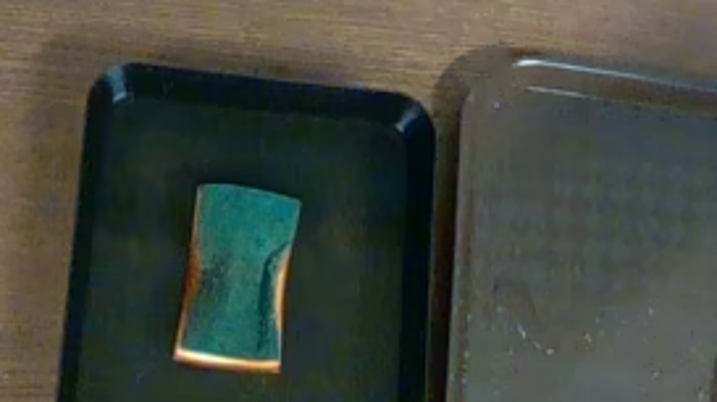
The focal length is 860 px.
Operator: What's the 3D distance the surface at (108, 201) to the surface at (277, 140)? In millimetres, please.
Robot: 103
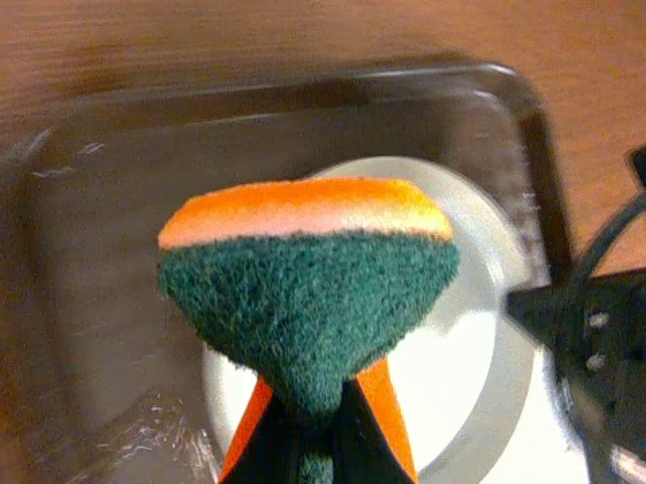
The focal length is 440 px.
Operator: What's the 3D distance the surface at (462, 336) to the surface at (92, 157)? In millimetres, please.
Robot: 217
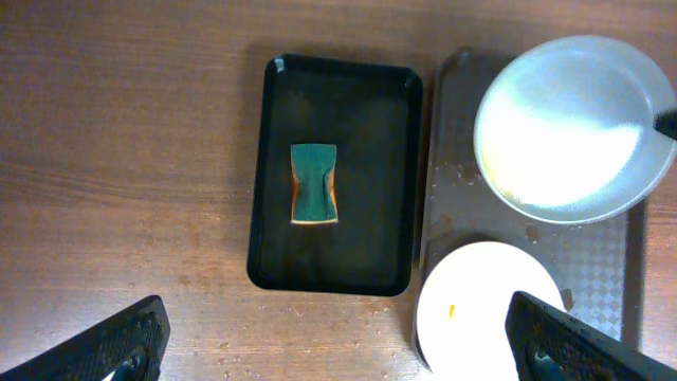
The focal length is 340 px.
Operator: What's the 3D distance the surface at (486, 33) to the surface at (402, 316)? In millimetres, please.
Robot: 396
